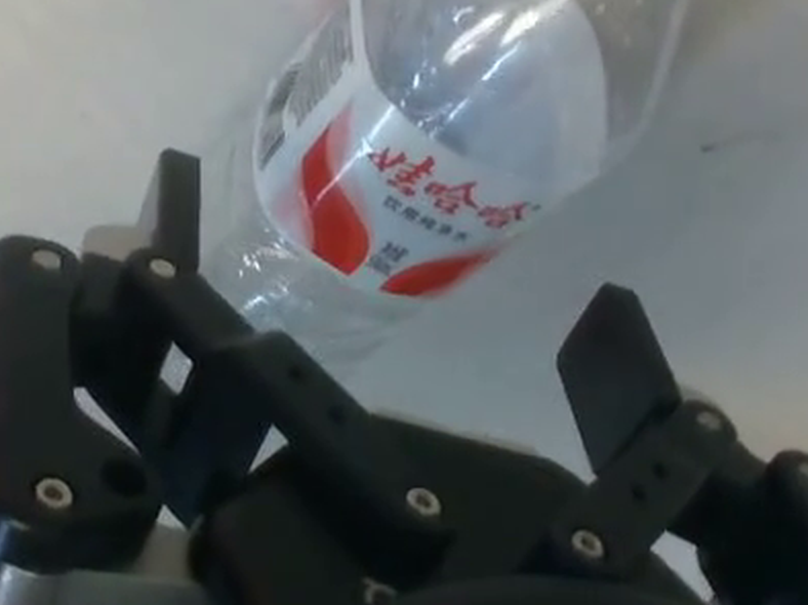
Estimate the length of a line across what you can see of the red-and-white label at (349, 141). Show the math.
Real size ≈ 6.1 cm
Edge pixels: (289, 67), (460, 279)
Size in pixels = √((460 - 289)² + (279 - 67)²) = 272 px
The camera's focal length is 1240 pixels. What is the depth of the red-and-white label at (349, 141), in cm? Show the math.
Distance = focal length · real size / size in pixels = 1240 · 6.1 / 272 = 27.8 cm
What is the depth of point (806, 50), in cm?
28.8
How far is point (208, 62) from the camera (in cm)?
32.1
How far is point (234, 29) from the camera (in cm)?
30.9
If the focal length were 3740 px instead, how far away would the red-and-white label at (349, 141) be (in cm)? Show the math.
Distance = focal length · real size / size in pixels = 3740 · 6.1 / 272 = 83.9 cm
